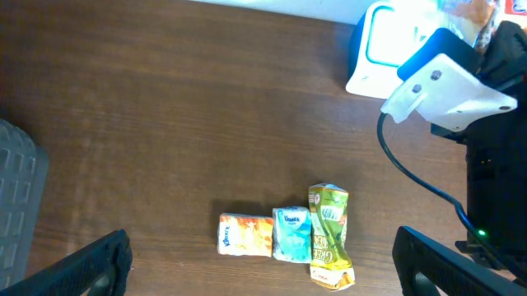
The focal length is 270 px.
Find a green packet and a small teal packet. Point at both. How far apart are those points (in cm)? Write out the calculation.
Green packet: pixel (332, 267), depth ≈ 34.8 cm
Small teal packet: pixel (291, 230), depth ≈ 36.8 cm
Offset across the image ≈ 6.6 cm
Depth offset = 36.8 - 34.8 = 2.0 cm
Distance = √(offset across the image² + depth offset²) = √(6.6² + 2.0²) = 6.9 cm
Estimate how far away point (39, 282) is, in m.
0.06
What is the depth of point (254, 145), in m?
0.42
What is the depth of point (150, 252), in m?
0.37
